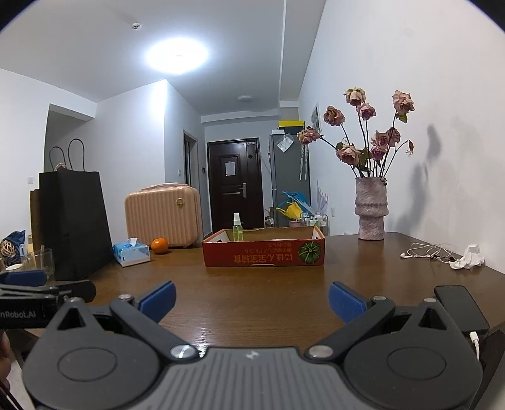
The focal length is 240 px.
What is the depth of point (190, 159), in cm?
430.1
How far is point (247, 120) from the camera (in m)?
4.93
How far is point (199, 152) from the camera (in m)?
4.68
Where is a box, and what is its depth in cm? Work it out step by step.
Pixel: (265, 247)
Edges: (203, 248), (324, 245)
Span in pixels = sqrt((324 - 203)**2 + (248 - 245)**2) = 121 px
Physical span ~ 32.3 cm
Depth = focal length * physical span / span in pixels = 240 * 32.3 / 121 = 64.1 cm
